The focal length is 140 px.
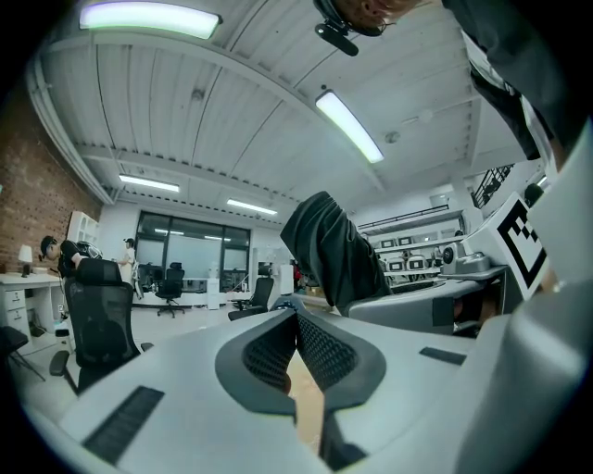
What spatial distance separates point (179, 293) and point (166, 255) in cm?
125.4

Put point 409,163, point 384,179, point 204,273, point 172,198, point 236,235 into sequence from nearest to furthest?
point 409,163, point 384,179, point 172,198, point 204,273, point 236,235

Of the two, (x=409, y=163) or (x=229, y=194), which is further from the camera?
(x=229, y=194)

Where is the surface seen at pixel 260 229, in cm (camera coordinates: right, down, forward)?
(-126.7, -33.7, 505.2)

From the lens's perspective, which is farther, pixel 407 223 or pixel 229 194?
pixel 229 194

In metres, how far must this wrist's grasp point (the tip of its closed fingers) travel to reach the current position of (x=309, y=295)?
4.674

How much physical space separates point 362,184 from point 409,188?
133.3 centimetres

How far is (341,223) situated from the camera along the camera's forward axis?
130mm

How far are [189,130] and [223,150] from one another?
1.984 feet

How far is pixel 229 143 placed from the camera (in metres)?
1.765

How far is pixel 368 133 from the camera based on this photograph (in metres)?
1.256

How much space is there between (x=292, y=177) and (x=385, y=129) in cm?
183.8

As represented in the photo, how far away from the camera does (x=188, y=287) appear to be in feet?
10.967

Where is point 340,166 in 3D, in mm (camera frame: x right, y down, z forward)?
(829, -1328, 2339)

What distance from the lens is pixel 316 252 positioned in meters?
0.131

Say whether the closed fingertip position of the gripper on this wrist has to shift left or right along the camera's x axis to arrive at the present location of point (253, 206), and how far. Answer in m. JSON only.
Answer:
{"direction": "left", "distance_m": 0.979}

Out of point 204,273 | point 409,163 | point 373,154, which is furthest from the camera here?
point 204,273

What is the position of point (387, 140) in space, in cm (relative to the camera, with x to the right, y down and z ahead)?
(109.2, -116.3, 127.7)

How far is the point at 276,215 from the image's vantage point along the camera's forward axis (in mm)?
4609

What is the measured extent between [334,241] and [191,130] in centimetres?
246.5

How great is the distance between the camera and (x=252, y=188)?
9.395 feet

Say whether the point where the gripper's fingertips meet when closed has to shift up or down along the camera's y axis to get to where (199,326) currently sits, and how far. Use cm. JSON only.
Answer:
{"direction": "down", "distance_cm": 170.7}

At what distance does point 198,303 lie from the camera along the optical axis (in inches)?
128.60

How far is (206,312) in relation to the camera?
3.015 m

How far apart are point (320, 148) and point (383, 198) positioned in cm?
251.1

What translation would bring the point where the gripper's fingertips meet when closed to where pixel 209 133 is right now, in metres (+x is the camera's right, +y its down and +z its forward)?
(-1.214, -1.535, 1.413)

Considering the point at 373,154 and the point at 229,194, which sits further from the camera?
the point at 229,194
